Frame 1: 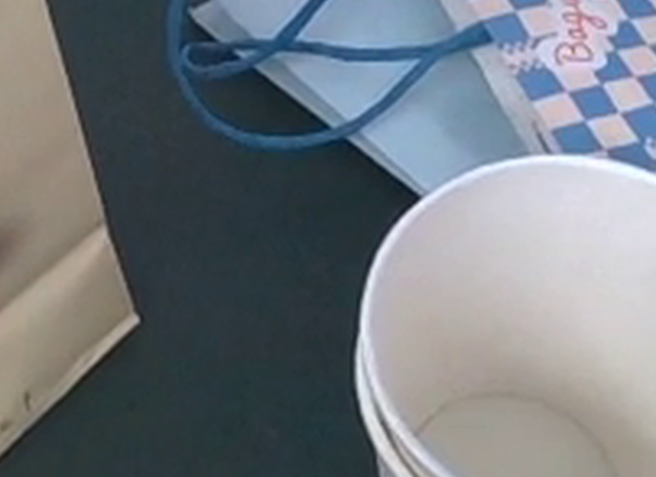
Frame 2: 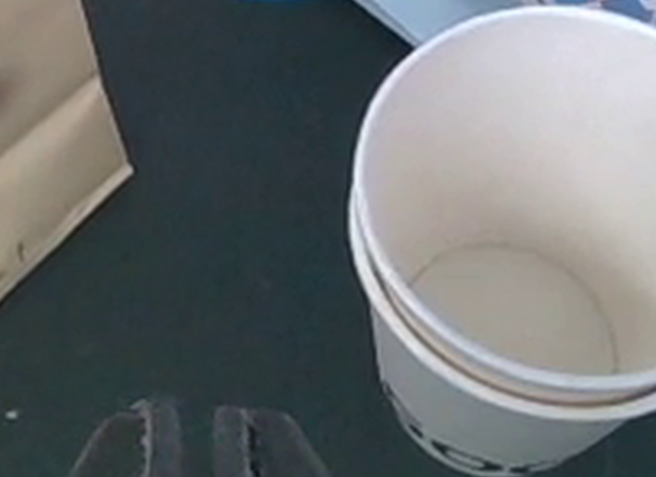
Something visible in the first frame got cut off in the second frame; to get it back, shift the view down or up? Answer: up
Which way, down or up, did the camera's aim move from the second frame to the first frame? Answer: up
